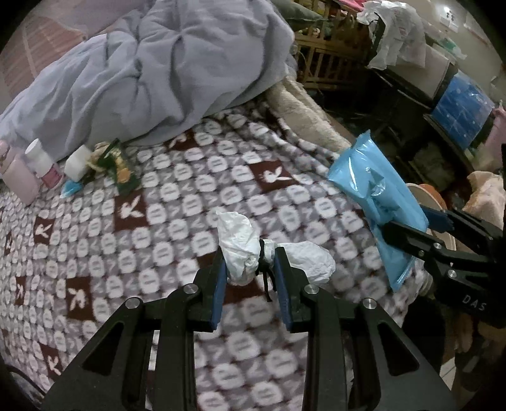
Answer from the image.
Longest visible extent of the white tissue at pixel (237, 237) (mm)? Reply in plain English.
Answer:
At its longest, the white tissue at pixel (237, 237) measures roughly 44 mm.
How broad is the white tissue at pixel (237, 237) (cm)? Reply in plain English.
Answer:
The estimated width of the white tissue at pixel (237, 237) is 2.2 cm.
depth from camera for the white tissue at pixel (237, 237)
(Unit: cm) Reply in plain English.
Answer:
Along the camera's viewing axis, the white tissue at pixel (237, 237) is 10.9 cm out.
